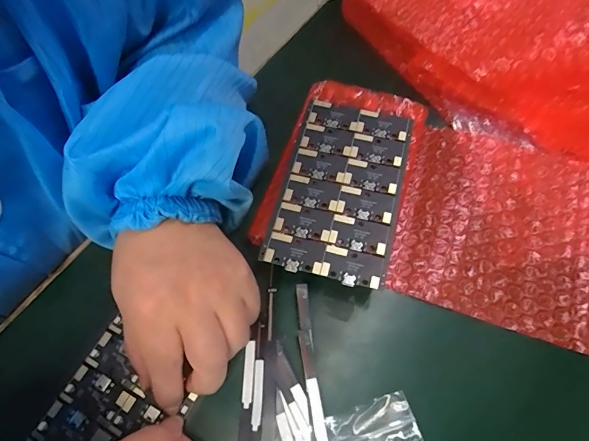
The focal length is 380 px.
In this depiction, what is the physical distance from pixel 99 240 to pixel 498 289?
26.3 centimetres

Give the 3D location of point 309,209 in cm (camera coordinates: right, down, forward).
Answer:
(1.0, -0.7, 25.3)

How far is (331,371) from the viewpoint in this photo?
240 mm

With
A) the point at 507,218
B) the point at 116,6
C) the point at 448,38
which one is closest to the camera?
the point at 116,6

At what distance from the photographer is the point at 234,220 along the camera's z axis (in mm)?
261

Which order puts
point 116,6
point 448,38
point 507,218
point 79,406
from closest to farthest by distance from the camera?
point 116,6
point 79,406
point 507,218
point 448,38

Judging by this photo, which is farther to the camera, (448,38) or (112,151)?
(448,38)

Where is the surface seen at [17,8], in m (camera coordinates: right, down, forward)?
(-0.118, -0.090, 0.163)

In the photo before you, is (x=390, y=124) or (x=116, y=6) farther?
(x=390, y=124)

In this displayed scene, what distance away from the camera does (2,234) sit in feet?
0.701

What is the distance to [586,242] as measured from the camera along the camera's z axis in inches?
10.29

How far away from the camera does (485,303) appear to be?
0.817 feet

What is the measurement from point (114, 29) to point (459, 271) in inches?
10.01

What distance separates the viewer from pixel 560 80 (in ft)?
0.926

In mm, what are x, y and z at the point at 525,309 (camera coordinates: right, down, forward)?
(150, 58, 248)

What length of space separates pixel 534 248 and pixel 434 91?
0.151 meters

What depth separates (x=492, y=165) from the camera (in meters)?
0.283

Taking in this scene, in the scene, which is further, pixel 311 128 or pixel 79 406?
pixel 311 128

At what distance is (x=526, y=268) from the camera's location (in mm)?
257

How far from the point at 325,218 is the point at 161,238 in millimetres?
102

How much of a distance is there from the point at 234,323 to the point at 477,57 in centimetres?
26.1

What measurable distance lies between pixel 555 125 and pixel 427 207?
12.2cm

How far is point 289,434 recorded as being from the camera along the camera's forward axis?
0.219 m
